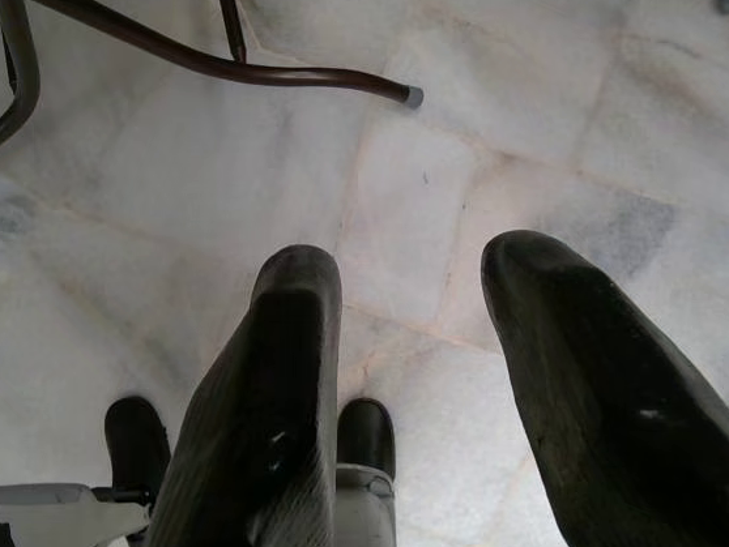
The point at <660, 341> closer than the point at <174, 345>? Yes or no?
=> Yes
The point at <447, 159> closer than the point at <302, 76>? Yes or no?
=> No
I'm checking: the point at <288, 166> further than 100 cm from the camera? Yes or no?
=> No
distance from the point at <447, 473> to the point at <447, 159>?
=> 39.2 cm
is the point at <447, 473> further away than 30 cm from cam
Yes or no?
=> Yes
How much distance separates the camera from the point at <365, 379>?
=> 65.7 cm
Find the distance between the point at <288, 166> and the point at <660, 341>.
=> 65.6 cm
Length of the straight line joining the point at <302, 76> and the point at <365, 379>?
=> 36.6 cm
